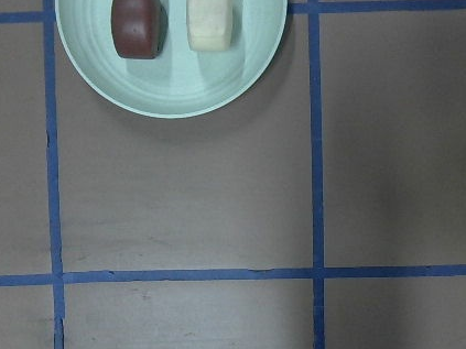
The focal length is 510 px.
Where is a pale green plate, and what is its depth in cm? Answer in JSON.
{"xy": [184, 83], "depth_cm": 46.1}
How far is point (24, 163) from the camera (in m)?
0.470
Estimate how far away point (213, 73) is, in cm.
46.0
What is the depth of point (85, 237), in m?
0.471
